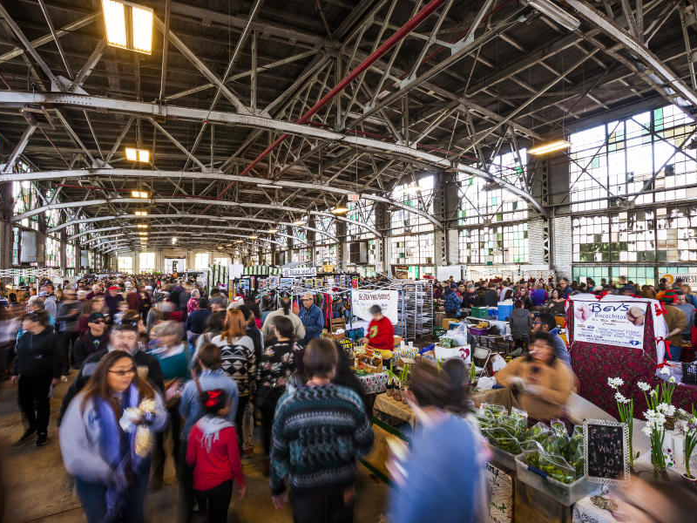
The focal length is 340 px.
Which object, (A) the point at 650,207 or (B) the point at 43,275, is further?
(B) the point at 43,275

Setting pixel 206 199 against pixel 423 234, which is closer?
pixel 206 199

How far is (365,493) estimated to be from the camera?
10.4 feet

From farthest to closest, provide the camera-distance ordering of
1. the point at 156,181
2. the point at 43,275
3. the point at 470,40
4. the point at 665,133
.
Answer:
the point at 156,181 → the point at 43,275 → the point at 665,133 → the point at 470,40

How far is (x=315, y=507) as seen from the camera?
76.3 inches

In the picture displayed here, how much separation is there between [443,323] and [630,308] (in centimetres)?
656

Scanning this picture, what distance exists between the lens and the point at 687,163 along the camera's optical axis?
10.8 m

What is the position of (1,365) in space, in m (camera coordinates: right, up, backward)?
(-5.67, -1.70, -5.67)

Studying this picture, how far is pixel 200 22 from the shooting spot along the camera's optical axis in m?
6.92

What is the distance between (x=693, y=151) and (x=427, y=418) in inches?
570

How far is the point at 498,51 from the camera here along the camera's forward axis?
8957 mm

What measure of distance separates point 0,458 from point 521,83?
39.8ft

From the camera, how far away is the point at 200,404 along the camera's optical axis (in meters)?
2.38

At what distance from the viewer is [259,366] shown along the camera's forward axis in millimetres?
3326

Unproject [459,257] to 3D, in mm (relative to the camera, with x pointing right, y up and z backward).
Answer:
(6098, 214, -18498)

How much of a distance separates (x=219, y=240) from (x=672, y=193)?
39.5 metres

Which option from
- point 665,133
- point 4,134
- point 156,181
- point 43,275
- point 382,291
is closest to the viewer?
point 382,291

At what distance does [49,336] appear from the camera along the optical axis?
12.2 ft

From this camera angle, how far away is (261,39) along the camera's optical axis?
7.88 m

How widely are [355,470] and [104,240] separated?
142 feet

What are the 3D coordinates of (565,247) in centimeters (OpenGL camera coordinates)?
(902, 56, -1398)

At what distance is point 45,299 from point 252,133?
26.4 ft

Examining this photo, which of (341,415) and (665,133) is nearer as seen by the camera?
(341,415)
